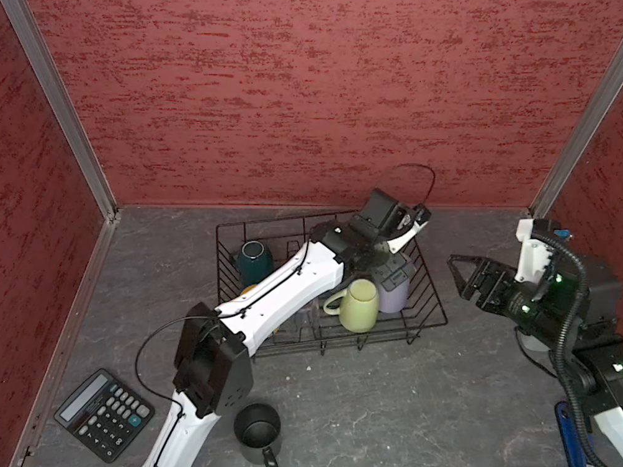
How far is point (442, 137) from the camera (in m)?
1.092
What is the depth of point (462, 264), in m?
1.129
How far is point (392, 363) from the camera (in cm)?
95.1
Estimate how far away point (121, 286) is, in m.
1.072
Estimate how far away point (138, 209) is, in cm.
123.6
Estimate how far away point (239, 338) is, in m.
0.528
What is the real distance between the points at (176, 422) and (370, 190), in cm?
82.2
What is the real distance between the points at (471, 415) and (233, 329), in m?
0.586
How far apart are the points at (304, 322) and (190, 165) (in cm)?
52.9
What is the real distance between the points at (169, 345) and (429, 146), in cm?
77.3
